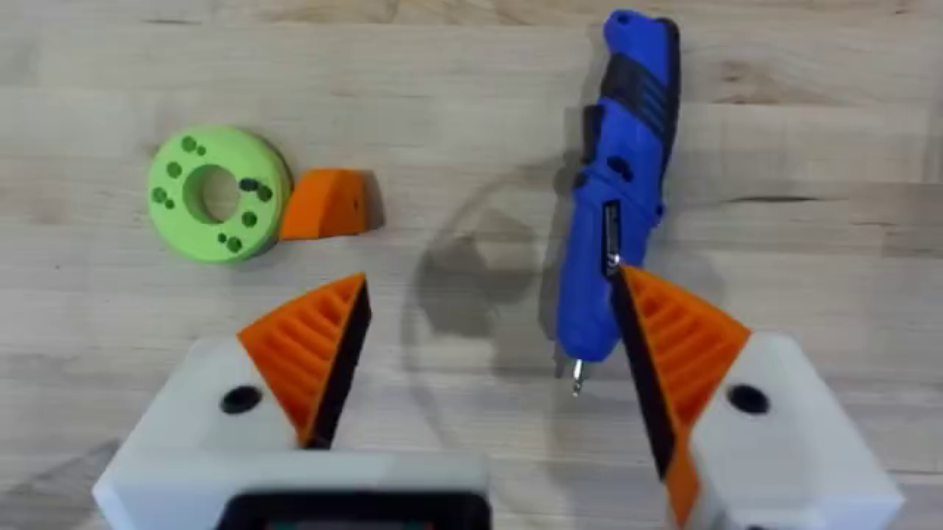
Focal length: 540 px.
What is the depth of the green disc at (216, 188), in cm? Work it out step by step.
Physical span ≈ 8.7 cm
Opposite edges: (193, 258), (237, 130)
Span in pixels = √((237 - 193)² + (258 - 130)²) = 135 px
Distance from the camera = focal length × physical span / span in pixels = 540 × 8.7 / 135 = 34.8 cm
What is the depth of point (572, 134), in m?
0.343
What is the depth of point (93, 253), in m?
0.370
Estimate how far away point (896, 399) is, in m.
0.344
